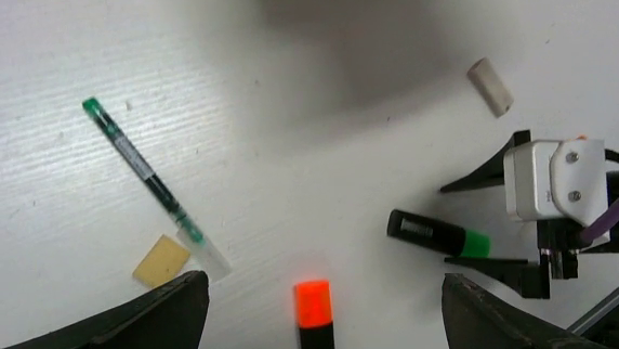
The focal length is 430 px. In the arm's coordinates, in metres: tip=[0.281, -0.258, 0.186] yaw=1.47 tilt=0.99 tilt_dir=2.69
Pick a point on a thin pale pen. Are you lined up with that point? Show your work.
Thin pale pen: at (144, 172)
Spot straight below the gripper: (218, 261)
Offset right in the picture ≈ -0.050 m
Offset up in the picture ≈ 0.058 m
Picture right, in the arm's axes = (cos(yaw), sin(yaw)) = (cos(1.47), sin(1.47)) = (0.101, 0.995)
Picture up, in the arm's axes = (-sin(yaw), cos(yaw)) = (-0.995, 0.101)
Move = offset right · picture right + offset up · picture up = -0.050 · (0.101, 0.995) + 0.058 · (-0.995, 0.101) = (-0.063, -0.044) m
New position = tip + move = (0.281, -0.258) + (-0.063, -0.044) = (0.218, -0.302) m
Length of the move = √((-0.063)² + (-0.044)²) = 0.077 m
Lined up (within 0.02 m)? 0.077 ≥ 0.02, so no
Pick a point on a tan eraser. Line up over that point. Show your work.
Tan eraser: at (160, 262)
Spot straight below the gripper: (218, 261)
Offset right in the picture ≈ -0.039 m
Offset up in the picture ≈ 0.000 m
Picture right, in the arm's axes = (cos(yaw), sin(yaw)) = (cos(1.47), sin(1.47)) = (0.101, 0.995)
Picture up, in the arm's axes = (-sin(yaw), cos(yaw)) = (-0.995, 0.101)
Move = offset right · picture right + offset up · picture up = -0.039 · (0.101, 0.995) + 0.000 · (-0.995, 0.101) = (-0.004, -0.039) m
New position = tip + move = (0.281, -0.258) + (-0.004, -0.039) = (0.277, -0.297) m
Length of the move = √((-0.004)² + (-0.039)²) = 0.039 m
Lined up before moving (within 0.02 m)? 0.039 ≥ 0.02, so no
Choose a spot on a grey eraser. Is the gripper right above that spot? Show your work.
Grey eraser: at (490, 87)
Spot straight below the gripper: (218, 261)
Offset right in the picture ≈ 0.247 m
Offset up in the picture ≈ 0.162 m
Picture right, in the arm's axes = (cos(yaw), sin(yaw)) = (cos(1.47), sin(1.47)) = (0.101, 0.995)
Picture up, in the arm's axes = (-sin(yaw), cos(yaw)) = (-0.995, 0.101)
Move = offset right · picture right + offset up · picture up = 0.247 · (0.101, 0.995) + 0.162 · (-0.995, 0.101) = (-0.136, 0.262) m
New position = tip + move = (0.281, -0.258) + (-0.136, 0.262) = (0.145, 0.004) m
Length of the move = √((-0.136)² + 0.262²) = 0.295 m
Lined up (within 0.02 m)? 0.295 ≥ 0.02, so no
